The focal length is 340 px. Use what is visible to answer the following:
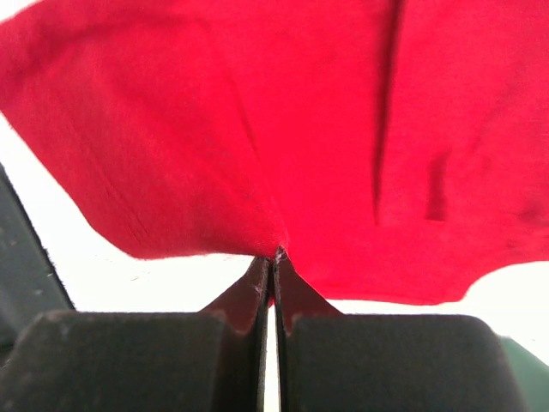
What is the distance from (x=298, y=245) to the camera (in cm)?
25.5

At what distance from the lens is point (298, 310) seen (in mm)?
81

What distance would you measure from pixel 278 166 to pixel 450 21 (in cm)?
14.5

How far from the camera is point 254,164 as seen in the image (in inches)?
8.99

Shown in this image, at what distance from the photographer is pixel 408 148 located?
9.36 inches

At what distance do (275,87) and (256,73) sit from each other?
0.015 metres

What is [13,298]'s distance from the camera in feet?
0.777

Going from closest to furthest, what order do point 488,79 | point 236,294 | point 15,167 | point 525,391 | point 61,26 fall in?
1. point 236,294
2. point 61,26
3. point 15,167
4. point 488,79
5. point 525,391

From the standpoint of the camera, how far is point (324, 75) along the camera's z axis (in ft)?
0.708

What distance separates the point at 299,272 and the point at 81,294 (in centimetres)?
16.3

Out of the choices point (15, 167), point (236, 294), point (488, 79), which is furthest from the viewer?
point (488, 79)

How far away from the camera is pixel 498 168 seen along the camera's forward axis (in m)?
0.259

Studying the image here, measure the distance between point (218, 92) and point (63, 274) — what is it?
0.551 feet

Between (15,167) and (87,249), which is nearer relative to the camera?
(15,167)

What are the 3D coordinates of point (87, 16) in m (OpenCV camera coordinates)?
(-0.100, -0.104, 0.179)

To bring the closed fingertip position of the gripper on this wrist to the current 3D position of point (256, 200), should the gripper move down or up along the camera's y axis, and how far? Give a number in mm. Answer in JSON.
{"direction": "up", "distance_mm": 26}

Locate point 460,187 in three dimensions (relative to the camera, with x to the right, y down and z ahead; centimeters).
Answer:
(14.1, -1.7, 25.4)

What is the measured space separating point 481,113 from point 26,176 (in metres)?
0.311

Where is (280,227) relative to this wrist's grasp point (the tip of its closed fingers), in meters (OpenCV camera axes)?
(0.005, -0.006, 0.098)

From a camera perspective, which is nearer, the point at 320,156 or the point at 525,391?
the point at 320,156

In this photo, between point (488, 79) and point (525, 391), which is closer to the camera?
point (488, 79)

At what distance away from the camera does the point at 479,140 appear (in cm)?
24.6

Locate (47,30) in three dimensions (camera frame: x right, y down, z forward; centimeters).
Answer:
(-12.1, -9.6, 17.8)

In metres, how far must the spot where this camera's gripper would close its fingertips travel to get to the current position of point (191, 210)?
0.096

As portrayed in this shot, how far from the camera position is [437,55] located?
0.220 m

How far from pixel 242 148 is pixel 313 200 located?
0.064 metres

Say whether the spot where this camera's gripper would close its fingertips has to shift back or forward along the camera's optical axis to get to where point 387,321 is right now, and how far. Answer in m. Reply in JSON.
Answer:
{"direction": "back", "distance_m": 0.115}
